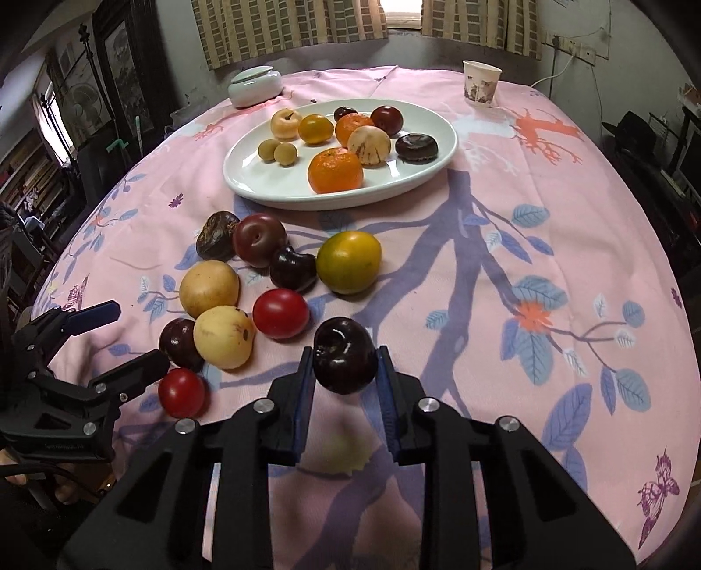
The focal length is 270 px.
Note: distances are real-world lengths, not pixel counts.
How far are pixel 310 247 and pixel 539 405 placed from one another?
0.187m

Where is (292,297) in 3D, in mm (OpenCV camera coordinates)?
(-31, 6, 149)

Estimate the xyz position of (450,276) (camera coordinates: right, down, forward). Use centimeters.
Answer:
(6.9, -0.6, 17.0)

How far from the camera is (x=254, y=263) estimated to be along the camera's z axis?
179 millimetres

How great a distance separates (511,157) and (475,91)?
0.218m

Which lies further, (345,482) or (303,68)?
(303,68)

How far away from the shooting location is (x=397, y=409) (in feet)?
0.248

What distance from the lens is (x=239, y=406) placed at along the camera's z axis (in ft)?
0.445

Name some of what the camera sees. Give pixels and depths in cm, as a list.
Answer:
- paper cup [481,83]: 32.4 cm
- white oval plate [281,187]: 24.9 cm
- flowered pink cloth [548,246]: 17.1 cm
- red tomato [281,314]: 14.5 cm
- dark plum [345,364]: 10.3 cm
- pale lidded jar [256,86]: 46.6 cm

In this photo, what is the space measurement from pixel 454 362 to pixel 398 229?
0.108 meters

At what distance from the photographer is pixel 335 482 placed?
10.4cm

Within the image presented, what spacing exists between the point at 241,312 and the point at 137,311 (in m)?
0.134

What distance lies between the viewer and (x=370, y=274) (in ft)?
0.518

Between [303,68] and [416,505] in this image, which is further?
[303,68]

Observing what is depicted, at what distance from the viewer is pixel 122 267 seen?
230 millimetres

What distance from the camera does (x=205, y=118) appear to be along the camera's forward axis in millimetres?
500

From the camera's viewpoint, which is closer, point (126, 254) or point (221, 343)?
point (221, 343)

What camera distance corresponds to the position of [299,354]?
15.3cm
